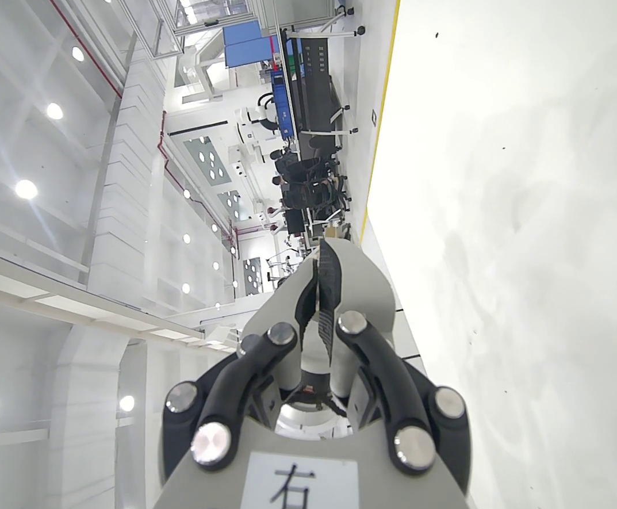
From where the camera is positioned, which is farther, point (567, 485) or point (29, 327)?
point (29, 327)

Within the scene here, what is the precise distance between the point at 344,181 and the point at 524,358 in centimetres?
485.0

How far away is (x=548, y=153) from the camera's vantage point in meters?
0.176

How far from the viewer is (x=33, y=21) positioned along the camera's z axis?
3.234 m

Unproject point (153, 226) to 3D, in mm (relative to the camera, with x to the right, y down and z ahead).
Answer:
(-2662, -483, 4598)

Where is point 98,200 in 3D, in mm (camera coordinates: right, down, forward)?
(-3168, -821, 3927)

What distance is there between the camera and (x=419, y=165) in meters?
0.361

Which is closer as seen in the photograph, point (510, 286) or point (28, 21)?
point (510, 286)

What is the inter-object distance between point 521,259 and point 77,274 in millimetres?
4565

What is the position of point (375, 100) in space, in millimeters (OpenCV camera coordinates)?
(605, -1401, 2507)

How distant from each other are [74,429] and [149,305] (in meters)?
1.864

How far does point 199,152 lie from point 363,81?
494.4cm

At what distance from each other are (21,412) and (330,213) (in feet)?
16.755

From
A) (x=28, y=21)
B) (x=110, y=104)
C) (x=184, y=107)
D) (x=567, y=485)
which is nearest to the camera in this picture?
(x=567, y=485)

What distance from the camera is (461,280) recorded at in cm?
32.3

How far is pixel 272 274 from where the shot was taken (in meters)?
7.034

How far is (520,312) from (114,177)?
5.034 meters

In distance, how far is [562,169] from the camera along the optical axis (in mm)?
169

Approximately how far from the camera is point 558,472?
223 mm

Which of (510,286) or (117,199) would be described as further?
(117,199)

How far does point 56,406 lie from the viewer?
2593 millimetres

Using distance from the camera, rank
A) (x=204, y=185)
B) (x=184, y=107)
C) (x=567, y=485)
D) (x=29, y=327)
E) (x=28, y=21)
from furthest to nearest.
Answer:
(x=204, y=185), (x=184, y=107), (x=28, y=21), (x=29, y=327), (x=567, y=485)

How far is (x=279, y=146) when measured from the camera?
466.2 cm
